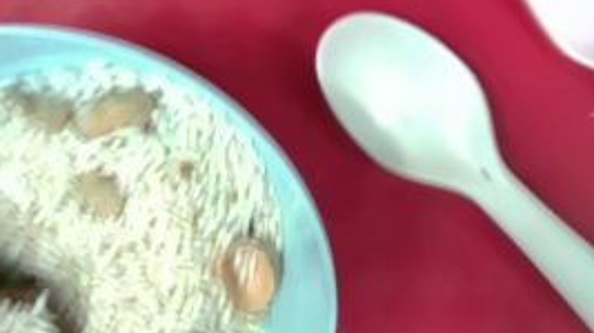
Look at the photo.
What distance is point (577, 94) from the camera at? 7.4 in.
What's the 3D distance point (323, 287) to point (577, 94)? 3.4 in.
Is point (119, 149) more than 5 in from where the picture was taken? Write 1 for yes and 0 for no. 1
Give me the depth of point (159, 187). 7.4 in.
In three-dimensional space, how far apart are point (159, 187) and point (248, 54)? 1.6 in.
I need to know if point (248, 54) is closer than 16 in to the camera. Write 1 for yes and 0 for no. 1
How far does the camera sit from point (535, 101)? 7.4 in.
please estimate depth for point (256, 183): 7.1 in.
